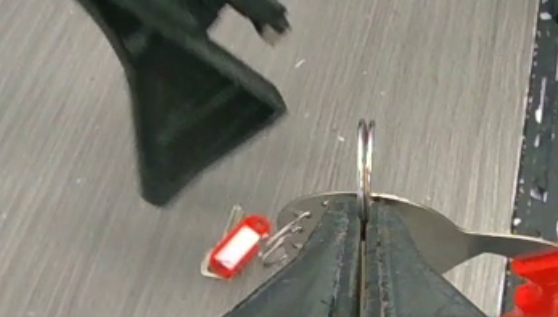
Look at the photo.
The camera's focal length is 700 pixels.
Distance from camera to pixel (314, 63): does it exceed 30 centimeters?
yes

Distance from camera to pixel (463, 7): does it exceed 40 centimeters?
yes

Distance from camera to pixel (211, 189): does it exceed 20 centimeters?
yes

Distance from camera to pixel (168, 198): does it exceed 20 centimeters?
yes

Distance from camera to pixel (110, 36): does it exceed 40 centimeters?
no

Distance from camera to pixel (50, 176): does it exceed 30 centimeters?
yes

